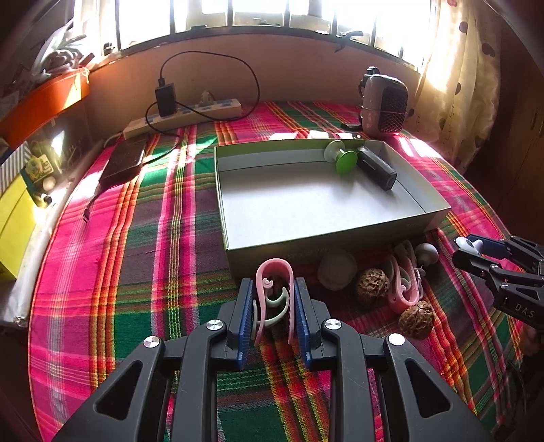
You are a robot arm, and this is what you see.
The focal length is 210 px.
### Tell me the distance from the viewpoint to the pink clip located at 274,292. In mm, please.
Maybe 117 mm.

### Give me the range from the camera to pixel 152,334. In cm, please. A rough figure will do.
That's 12 cm.

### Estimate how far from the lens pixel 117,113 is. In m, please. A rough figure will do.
0.36 m or so.

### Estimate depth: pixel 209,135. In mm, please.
It's about 316 mm away.

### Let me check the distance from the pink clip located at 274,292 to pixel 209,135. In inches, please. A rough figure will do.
Roughly 12 in in a straight line.

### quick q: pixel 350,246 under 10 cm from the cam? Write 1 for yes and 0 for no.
0

